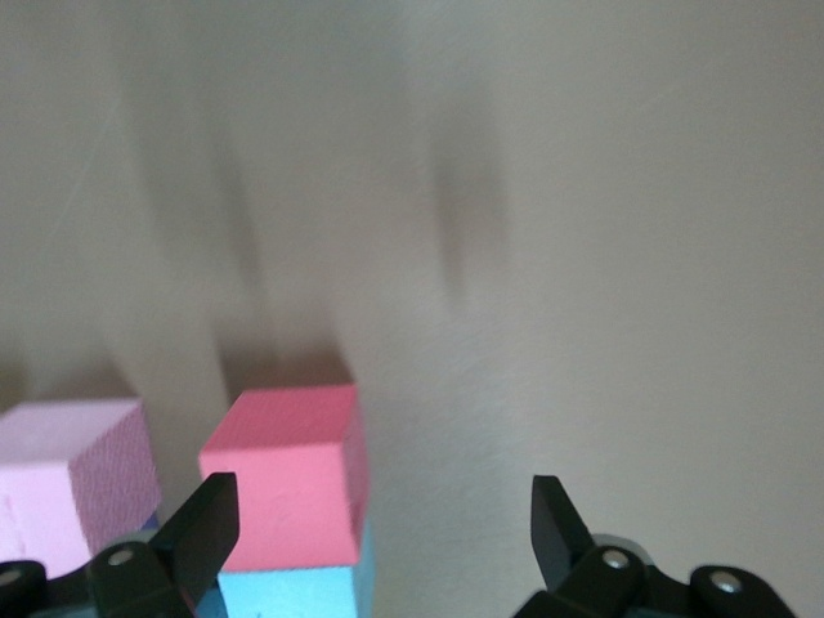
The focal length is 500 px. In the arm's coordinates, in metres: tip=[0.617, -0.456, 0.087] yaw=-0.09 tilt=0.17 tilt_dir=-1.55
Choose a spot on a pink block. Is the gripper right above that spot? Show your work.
Pink block: pixel (70, 483)
Spot straight below the gripper: (392, 389)
Gap right in the picture: about -0.129 m
Gap up in the picture: about -0.013 m
Picture right, in the arm's axes = (cos(yaw), sin(yaw)) = (cos(-0.09), sin(-0.09)) = (0.996, -0.090)
Picture up, in the arm's axes = (-sin(yaw), cos(yaw)) = (0.090, 0.996)
Move = gap right * picture right + gap up * picture up = -0.129 * (0.996, -0.090) + (-0.013) * (0.090, 0.996) = (-0.130, -0.001) m
Goal = tip + move = (0.617, -0.456) + (-0.130, -0.001) = (0.487, -0.457) m
Length of the move = sqrt((-0.130)^2 + (-0.001)^2) = 0.130 m
Lined up (within 0.02 m)? 0.130 >= 0.02, so no
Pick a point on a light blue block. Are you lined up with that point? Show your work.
Light blue block: pixel (290, 595)
Spot straight below the gripper: (392, 389)
Gap right in the picture: about -0.044 m
Gap up in the picture: about -0.066 m
Picture right, in the arm's axes = (cos(yaw), sin(yaw)) = (cos(-0.09), sin(-0.09)) = (0.996, -0.090)
Picture up, in the arm's axes = (-sin(yaw), cos(yaw)) = (0.090, 0.996)
Move = gap right * picture right + gap up * picture up = -0.044 * (0.996, -0.090) + (-0.066) * (0.090, 0.996) = (-0.050, -0.062) m
Goal = tip + move = (0.617, -0.456) + (-0.050, -0.062) = (0.567, -0.518) m
Length of the move = sqrt((-0.050)^2 + (-0.062)^2) = 0.080 m
Lined up (within 0.02 m)? 0.080 >= 0.02, so no
